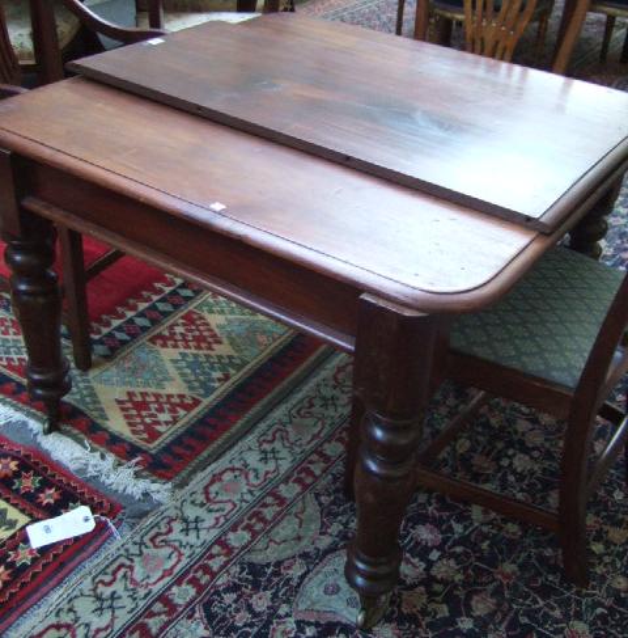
<question>i need the depth for the table apron at x=199, y=254
Give it in feet. Tell me briefly.</question>
<answer>Approximately 8.0 feet.</answer>
<question>i need the depth for the green patterned seat cushion at x=543, y=319
Give it in feet. Tell me briefly.</question>
<answer>Approximately 8.9 feet.</answer>
<question>i need the depth for the turned table leg at x=385, y=442
Give it in feet. Tell me briefly.</question>
<answer>Approximately 7.7 feet.</answer>
<question>i need the depth for the small white label on rug at x=60, y=527
Give it in feet. Tell me briefly.</question>
<answer>Approximately 9.4 feet.</answer>
